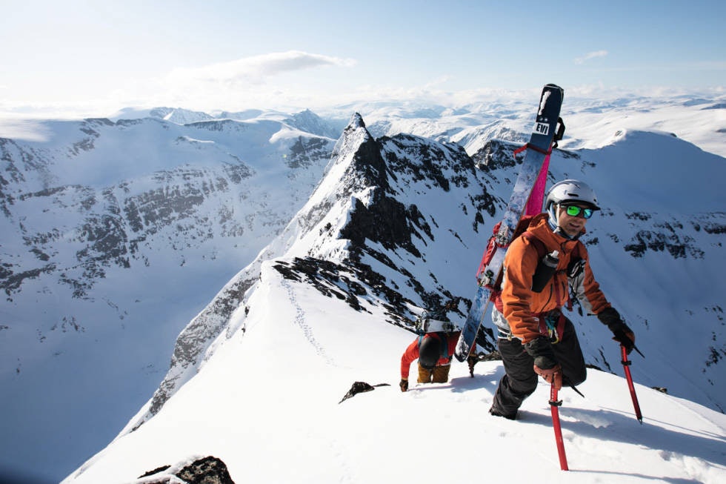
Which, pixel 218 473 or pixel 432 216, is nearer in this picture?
pixel 218 473

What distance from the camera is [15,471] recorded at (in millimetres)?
73750

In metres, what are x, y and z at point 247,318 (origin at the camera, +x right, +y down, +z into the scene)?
(-8.94, 5.88, 25.08)

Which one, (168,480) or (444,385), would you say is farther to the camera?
(444,385)

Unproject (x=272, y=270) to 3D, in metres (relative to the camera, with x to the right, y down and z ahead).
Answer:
(-7.62, 2.43, 27.33)

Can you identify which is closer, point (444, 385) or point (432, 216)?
point (444, 385)

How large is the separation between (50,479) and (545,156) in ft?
336

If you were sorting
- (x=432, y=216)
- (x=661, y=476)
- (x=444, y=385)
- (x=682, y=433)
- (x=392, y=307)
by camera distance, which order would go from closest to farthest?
(x=661, y=476) < (x=682, y=433) < (x=444, y=385) < (x=392, y=307) < (x=432, y=216)

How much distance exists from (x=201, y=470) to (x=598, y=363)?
2470 inches

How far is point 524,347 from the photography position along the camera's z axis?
4.08m

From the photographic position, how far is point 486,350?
28812 millimetres

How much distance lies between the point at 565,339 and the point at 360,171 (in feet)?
189

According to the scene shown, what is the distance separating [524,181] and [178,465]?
862cm

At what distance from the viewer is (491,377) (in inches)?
265

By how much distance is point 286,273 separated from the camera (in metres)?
26.7

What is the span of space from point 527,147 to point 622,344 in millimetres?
4933

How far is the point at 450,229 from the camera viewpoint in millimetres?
66188

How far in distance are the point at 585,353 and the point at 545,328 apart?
59374 mm

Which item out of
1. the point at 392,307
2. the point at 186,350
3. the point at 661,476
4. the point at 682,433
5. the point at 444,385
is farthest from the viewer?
the point at 186,350

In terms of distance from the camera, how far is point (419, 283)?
3888cm

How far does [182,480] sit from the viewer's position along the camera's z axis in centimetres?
371

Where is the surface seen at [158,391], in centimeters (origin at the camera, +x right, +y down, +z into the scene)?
(-3048, 2235, 4859)

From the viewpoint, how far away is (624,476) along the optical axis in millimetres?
3467
